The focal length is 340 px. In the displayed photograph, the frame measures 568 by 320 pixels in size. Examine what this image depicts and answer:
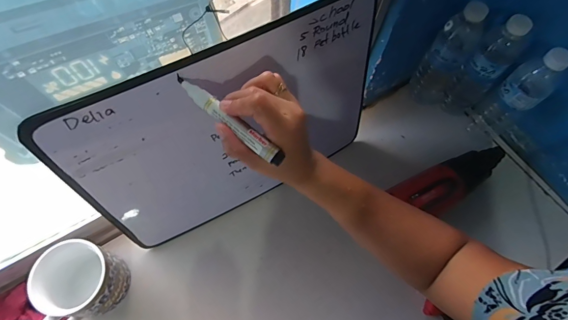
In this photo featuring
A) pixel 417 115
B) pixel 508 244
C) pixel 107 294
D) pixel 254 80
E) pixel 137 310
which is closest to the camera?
pixel 254 80

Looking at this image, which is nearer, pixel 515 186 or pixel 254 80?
pixel 254 80

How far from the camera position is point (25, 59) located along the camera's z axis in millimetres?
256

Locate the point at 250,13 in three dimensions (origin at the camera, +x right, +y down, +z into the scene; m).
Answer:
(-0.203, -0.880, 2.062)

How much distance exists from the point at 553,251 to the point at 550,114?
22.1 centimetres

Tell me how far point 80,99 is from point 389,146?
0.490 m

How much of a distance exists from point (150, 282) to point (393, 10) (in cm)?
51.1

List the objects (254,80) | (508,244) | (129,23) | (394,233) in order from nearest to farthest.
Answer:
(129,23) < (254,80) < (394,233) < (508,244)

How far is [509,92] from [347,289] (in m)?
0.387

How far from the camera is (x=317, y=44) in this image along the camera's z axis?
402mm

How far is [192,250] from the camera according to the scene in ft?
1.726

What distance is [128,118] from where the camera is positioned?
33.7cm

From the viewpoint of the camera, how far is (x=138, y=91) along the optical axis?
1.061 ft

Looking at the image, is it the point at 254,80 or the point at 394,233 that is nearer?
the point at 254,80

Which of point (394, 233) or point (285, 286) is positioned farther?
point (285, 286)

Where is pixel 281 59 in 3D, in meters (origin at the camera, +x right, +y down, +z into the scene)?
(-0.003, -0.113, 0.388)

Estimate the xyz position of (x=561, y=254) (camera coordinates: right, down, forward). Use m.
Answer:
(0.448, 0.153, 0.557)

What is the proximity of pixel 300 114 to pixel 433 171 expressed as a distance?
0.308 metres

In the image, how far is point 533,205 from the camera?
1.946 feet

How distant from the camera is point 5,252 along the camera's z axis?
0.462m

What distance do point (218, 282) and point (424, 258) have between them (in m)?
0.301

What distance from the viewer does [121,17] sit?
0.899 ft

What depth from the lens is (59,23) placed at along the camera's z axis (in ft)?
0.814
